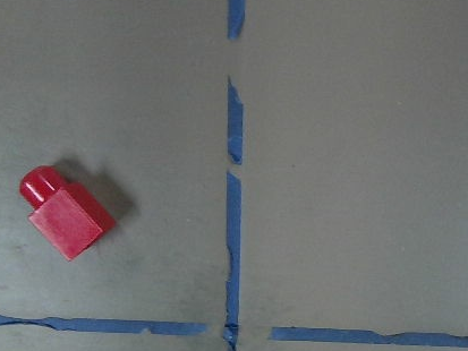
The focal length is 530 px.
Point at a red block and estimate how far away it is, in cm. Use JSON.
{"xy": [69, 216], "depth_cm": 32.7}
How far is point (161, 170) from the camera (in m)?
0.35
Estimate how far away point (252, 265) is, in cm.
36.7
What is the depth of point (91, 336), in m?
0.38
